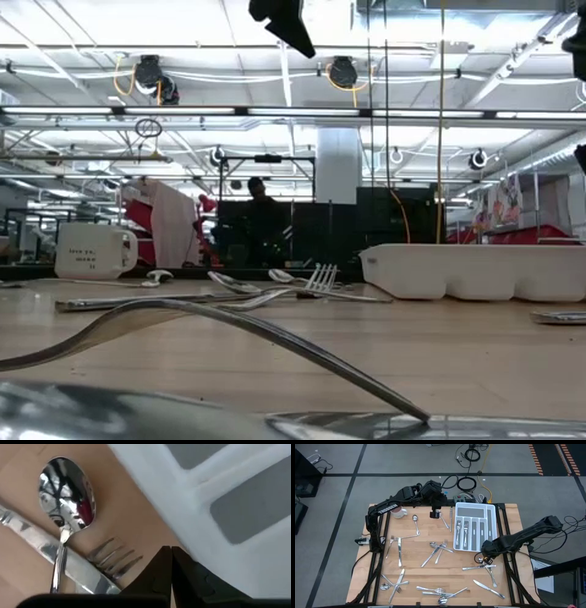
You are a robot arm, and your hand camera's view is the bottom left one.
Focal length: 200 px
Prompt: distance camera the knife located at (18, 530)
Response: Close to 14 centimeters.

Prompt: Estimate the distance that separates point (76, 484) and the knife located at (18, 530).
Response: About 6 centimeters apart.

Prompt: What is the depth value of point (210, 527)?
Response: Its depth is about 12 centimeters.

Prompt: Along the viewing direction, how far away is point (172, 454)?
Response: Estimated at 11 centimeters.

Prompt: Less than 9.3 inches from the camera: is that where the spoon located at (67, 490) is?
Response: Yep.

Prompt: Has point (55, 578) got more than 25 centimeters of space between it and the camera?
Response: Nope.

